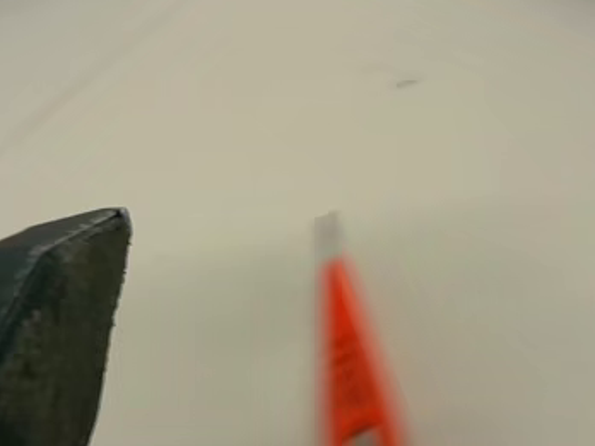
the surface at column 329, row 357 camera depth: 18.2 cm
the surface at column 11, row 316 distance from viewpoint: 6.5 cm
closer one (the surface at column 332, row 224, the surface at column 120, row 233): the surface at column 120, row 233
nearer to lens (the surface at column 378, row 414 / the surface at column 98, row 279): the surface at column 98, row 279
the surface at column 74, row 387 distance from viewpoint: 7.7 cm
